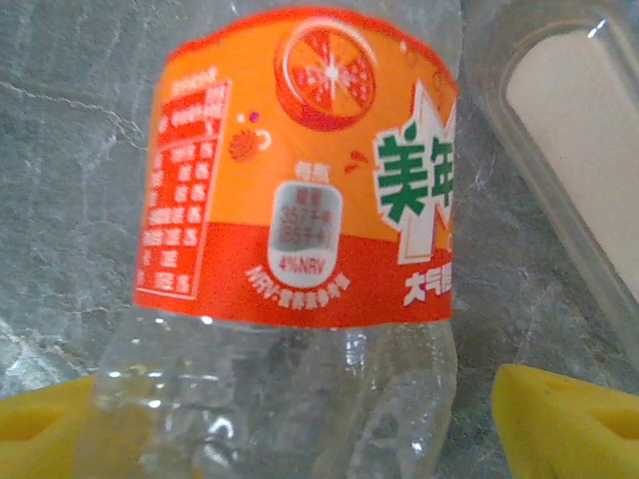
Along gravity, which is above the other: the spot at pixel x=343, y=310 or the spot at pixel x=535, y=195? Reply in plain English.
The spot at pixel x=343, y=310 is higher.
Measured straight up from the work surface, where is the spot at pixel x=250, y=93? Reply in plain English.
Its height is 55 mm.
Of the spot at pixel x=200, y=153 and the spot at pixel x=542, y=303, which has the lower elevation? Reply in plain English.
It's the spot at pixel x=542, y=303.
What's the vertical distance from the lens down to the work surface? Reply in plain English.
It's 106 mm up.
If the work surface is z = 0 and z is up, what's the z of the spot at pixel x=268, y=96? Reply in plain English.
It's 56 mm up.
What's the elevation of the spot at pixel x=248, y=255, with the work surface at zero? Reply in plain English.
It's 56 mm up.
